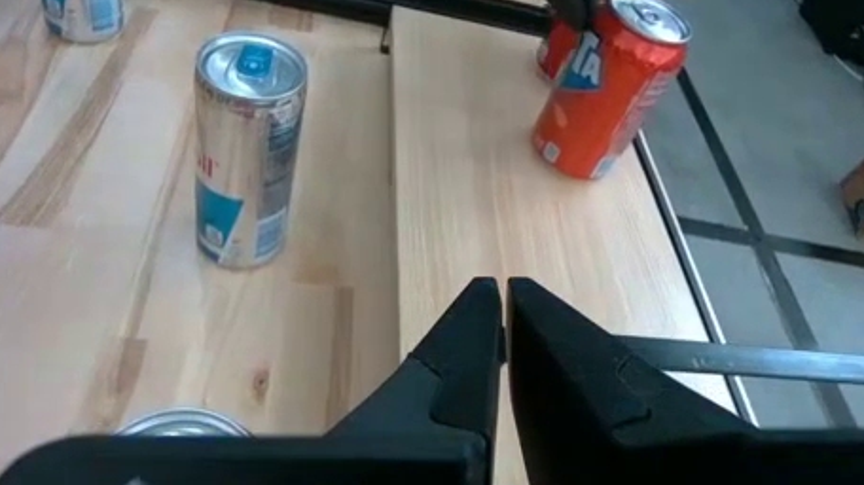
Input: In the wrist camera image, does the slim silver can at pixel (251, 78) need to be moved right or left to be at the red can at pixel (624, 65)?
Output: Right
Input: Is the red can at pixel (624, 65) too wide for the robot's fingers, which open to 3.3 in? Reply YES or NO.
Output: NO
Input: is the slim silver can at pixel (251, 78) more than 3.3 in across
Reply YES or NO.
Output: NO
